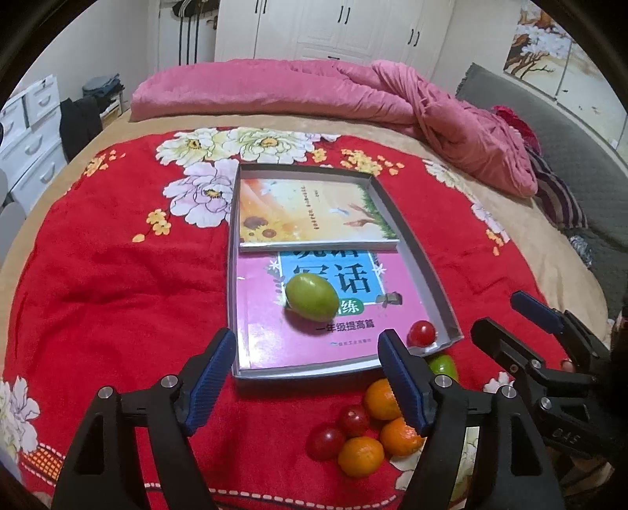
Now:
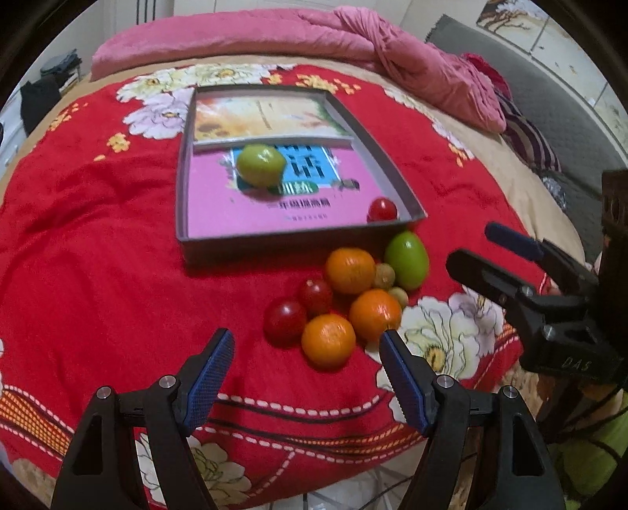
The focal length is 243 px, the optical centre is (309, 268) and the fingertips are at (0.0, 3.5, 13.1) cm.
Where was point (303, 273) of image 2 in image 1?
[345, 399]
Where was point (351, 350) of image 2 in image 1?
[379, 464]
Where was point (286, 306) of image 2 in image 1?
[328, 432]
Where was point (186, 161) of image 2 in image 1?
[233, 267]
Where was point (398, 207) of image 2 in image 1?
[437, 329]
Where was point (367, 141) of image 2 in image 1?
[412, 244]
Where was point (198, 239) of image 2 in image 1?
[251, 376]
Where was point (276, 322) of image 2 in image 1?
[319, 446]
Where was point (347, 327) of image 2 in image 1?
[378, 446]
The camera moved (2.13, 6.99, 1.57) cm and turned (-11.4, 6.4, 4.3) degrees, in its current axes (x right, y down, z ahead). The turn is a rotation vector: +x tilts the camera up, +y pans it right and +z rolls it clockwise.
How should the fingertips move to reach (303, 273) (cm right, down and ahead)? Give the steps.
In image 1: (345, 399)
Lens distortion: too large to triangulate
Estimated depth ≈ 19.7 cm
Right of the camera = (x − centre x) × depth ÷ focal length = (303 − 309) × 19.7 ÷ 243 = -0.5 cm
Down from the camera = (y − centre y) × depth ÷ focal length = (273 − 268) × 19.7 ÷ 243 = 0.4 cm
From the fingertips = (right, down, depth) − fingertips = (-0.5, 0.4, 19.7) − (0.0, 3.5, 13.1) = (-0.5, -3.1, 6.6) cm
Would closing now pinch that exact spot? no
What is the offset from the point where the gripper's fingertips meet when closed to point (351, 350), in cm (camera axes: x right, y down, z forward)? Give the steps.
In image 1: (379, 464)
Lens distortion: too large to triangulate
Estimated depth ≈ 16.7 cm
Right of the camera ≈ 3.1 cm
Down from the camera ≈ 6.0 cm
From the fingertips = (right, down, depth) − fingertips = (3.1, 6.0, 16.7) − (0.0, 3.5, 13.1) = (3.1, 2.5, 3.6) cm
Would closing now pinch that exact spot? no
